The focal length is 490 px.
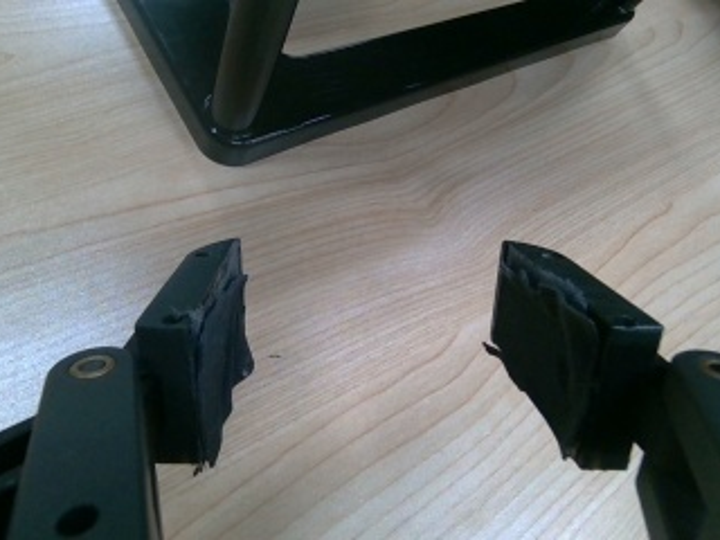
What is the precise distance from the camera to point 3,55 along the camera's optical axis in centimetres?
15.1

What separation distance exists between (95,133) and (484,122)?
0.163 m

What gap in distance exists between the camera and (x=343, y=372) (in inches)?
6.35

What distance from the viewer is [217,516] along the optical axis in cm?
13.2

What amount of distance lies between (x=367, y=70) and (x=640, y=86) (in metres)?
0.182

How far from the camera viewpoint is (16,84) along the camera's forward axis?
150 millimetres

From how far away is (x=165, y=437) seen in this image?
7.4 centimetres

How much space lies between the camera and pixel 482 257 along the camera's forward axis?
0.658ft

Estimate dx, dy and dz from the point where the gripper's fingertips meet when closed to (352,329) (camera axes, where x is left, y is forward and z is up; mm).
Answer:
(4, 56, -18)

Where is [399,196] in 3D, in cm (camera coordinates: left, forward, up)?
(-1.5, 19.4, 2.9)

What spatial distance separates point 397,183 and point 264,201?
56mm

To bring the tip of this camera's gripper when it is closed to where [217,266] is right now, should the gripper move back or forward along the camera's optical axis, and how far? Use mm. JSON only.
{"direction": "back", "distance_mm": 24}

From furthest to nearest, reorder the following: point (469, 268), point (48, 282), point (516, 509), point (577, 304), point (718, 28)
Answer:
point (718, 28) → point (469, 268) → point (516, 509) → point (48, 282) → point (577, 304)

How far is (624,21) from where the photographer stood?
28.4 cm

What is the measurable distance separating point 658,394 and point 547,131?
0.642ft

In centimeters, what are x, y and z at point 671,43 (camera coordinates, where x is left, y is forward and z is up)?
(-19.3, 31.8, 14.1)

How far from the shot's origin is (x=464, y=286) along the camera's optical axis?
0.631 feet

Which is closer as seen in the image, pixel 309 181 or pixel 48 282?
pixel 48 282

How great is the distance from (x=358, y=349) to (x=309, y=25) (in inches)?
5.49

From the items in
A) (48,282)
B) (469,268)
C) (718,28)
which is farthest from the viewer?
(718,28)

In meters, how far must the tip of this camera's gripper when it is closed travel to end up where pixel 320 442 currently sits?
0.066

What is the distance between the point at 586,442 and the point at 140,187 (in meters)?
0.142

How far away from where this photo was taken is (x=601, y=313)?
0.244 ft

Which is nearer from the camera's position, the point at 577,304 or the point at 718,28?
the point at 577,304

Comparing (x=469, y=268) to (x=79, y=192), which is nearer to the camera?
(x=79, y=192)

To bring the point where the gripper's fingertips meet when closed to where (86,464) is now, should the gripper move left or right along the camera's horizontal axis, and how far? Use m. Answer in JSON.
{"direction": "left", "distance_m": 0.031}

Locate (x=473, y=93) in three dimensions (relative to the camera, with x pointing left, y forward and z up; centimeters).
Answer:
(-5.2, 23.2, 8.2)
